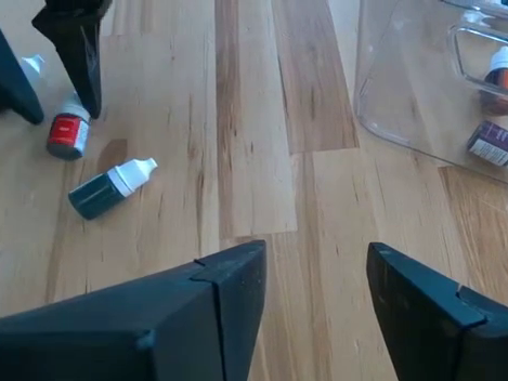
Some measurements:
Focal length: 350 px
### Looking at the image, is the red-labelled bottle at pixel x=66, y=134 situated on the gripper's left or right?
left

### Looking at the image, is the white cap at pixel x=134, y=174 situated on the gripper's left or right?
left

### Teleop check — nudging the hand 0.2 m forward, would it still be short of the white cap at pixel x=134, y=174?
no

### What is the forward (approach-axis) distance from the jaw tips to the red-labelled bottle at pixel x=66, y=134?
approx. 4.3 in

